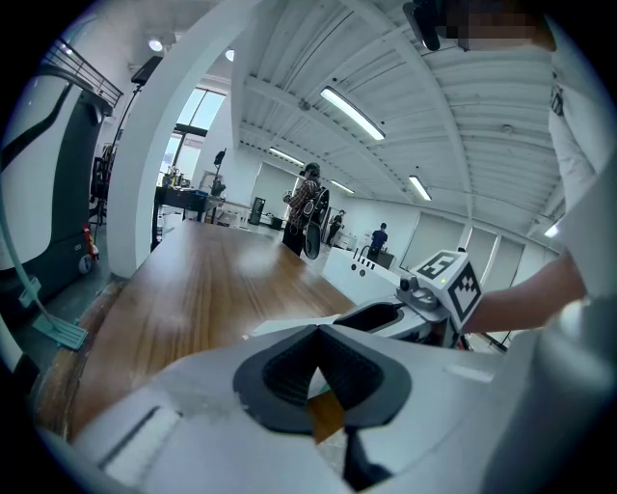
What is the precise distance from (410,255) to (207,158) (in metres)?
7.639

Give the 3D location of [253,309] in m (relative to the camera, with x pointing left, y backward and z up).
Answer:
(0.127, -0.287, -0.127)

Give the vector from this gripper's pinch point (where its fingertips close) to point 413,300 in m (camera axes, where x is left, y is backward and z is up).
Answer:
(-0.123, -0.053, -0.013)

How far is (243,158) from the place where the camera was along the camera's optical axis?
4.472 m

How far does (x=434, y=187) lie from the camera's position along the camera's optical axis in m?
2.867

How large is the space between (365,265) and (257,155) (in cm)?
519.8

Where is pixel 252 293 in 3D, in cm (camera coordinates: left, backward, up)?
(14.9, -33.7, -10.9)

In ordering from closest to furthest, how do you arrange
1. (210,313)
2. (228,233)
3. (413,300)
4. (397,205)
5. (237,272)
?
(413,300)
(210,313)
(237,272)
(228,233)
(397,205)

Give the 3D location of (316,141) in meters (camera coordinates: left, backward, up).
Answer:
(-0.108, -3.183, 2.739)

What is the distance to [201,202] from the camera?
1.061m

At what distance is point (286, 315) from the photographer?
0.305 metres

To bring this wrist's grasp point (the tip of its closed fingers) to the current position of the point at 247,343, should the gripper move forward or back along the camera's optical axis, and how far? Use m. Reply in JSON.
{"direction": "back", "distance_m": 0.035}

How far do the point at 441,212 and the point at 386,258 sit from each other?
7.398 ft

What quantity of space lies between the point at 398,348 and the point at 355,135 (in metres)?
3.446

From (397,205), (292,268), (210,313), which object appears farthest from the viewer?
(397,205)

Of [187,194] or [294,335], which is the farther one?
[187,194]

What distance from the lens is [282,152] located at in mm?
3824

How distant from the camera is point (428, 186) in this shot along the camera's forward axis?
299.9 centimetres

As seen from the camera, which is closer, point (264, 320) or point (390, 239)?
point (264, 320)

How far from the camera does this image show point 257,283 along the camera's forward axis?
1.281 feet

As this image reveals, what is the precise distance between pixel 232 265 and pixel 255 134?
4.430m

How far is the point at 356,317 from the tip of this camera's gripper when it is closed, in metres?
0.120

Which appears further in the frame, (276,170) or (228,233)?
(276,170)

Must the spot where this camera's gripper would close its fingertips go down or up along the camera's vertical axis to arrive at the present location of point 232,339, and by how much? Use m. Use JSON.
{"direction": "down", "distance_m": 0.094}

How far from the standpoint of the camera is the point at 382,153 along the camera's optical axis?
2671mm

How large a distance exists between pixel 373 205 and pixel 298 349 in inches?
208.23

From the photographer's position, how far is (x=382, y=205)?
4.613m
